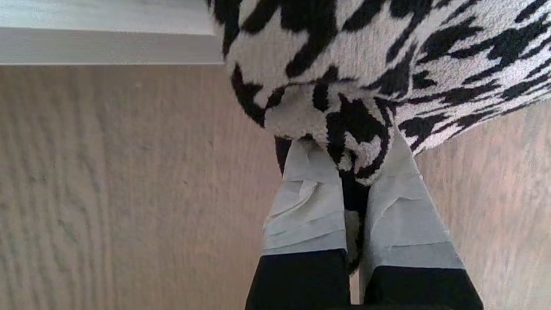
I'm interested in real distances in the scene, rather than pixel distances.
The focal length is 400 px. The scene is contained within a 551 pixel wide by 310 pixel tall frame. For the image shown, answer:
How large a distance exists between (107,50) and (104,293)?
0.165 meters

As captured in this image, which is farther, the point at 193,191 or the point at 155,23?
the point at 193,191

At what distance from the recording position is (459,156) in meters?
0.396

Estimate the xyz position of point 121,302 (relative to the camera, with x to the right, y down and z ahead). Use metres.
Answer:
(-0.099, 0.096, 0.273)

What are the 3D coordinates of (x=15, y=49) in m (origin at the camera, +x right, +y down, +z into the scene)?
(-0.099, -0.040, 0.158)

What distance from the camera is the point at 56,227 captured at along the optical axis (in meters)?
0.238

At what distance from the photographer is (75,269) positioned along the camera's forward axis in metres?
0.251

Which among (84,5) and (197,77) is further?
(197,77)

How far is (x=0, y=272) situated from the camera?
0.231 meters

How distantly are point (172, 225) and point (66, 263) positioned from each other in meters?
0.063

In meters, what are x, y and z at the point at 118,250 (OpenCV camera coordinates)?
(-0.097, 0.059, 0.261)

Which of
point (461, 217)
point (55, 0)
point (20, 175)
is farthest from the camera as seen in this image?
point (461, 217)

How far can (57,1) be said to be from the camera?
0.509 ft

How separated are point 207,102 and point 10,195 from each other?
0.116 metres

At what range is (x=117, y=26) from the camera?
0.549 feet

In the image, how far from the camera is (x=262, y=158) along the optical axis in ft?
0.964

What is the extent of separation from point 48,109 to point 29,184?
0.138ft

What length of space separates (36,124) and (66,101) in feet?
0.061

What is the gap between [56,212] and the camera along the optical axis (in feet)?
0.773

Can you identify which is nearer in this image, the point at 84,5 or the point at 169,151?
the point at 84,5

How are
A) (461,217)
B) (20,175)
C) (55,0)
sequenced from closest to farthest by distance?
1. (55,0)
2. (20,175)
3. (461,217)

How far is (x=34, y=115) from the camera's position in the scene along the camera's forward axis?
0.214 m
